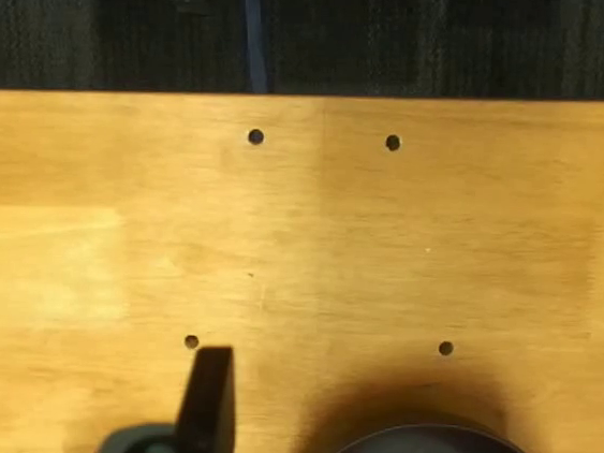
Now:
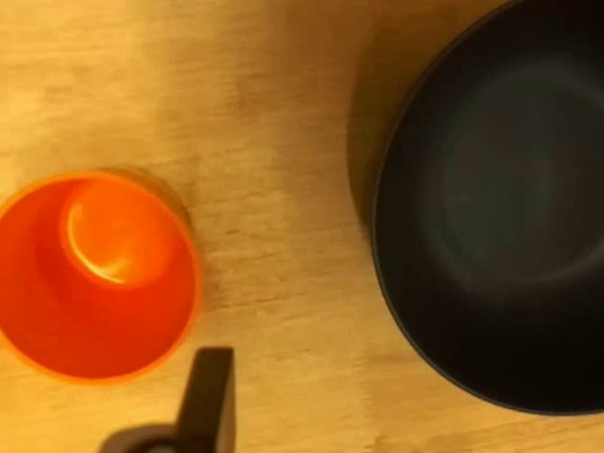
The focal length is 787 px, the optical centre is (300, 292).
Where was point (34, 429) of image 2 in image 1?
out of view
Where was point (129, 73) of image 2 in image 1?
[149, 388]
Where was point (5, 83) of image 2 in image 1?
[68, 381]
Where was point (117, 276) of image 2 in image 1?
out of view
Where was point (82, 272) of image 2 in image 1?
out of view
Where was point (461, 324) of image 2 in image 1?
out of view
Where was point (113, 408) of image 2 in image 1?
out of view
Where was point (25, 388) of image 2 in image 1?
out of view
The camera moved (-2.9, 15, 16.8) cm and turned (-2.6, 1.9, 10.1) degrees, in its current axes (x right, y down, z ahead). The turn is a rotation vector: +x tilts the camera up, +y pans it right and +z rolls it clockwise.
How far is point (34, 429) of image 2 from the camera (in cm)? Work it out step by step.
Same point in image 1: out of view, so can't triangulate
Estimated depth ≈ 38.2 cm
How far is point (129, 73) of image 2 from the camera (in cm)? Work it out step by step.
Same point in image 1: (149, 388)
Lens distortion: small
With the camera's turn undone = (149, 388) rotated by (2.6, -1.9, -10.1) degrees = (139, 380)
Parallax in y = 380 − 73 = 307 px
Pixels from centre = 380 − 292 = 88 px
Depth = (focal length × move down − pixels from centre × move ahead) / parallax = (787 × 15 − 88 × 16.8) / 307 = (11805 − 1478.4) / 307 = 10326.6 / 307 = 33.6 cm
